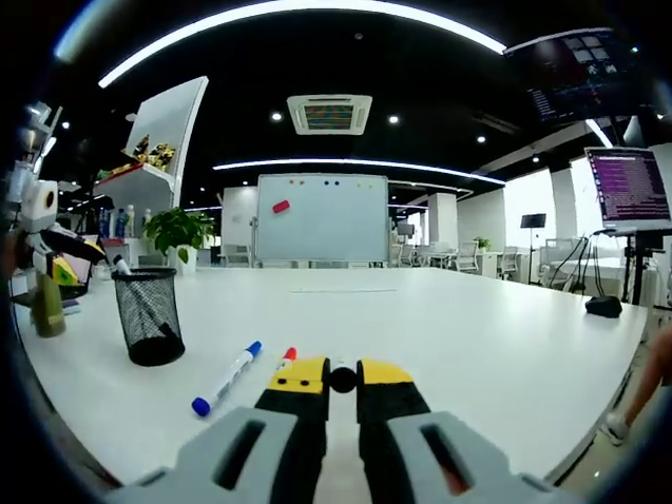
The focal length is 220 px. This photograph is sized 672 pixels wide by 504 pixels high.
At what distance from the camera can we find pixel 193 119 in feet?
3.428

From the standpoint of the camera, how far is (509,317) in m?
0.284

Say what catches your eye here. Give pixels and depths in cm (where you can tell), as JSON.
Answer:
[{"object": "red cap", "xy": [289, 356]}, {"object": "whiteboard", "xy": [322, 217], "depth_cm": 143.7}, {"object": "holder", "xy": [150, 314]}, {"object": "blue marker", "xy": [227, 379], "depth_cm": 14.9}]

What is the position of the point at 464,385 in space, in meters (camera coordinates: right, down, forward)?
(0.112, 0.119, 0.146)

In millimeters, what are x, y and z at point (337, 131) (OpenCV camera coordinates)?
(0, -1677, 2770)

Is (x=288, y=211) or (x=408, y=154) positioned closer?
(x=288, y=211)

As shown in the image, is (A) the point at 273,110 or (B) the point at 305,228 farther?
(A) the point at 273,110

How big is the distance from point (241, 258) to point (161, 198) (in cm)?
279.1

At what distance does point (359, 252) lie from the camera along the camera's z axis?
1.457 metres

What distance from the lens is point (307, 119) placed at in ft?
8.003

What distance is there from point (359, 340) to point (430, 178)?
6095 mm

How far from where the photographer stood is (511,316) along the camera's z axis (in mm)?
284

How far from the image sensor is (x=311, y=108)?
2.181 m

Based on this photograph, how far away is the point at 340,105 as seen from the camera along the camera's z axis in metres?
2.144

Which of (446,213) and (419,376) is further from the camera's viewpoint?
(446,213)

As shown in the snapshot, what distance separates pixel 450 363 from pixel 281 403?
0.198 meters

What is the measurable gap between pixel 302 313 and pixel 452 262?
3933 mm

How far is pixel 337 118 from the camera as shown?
242.4 cm
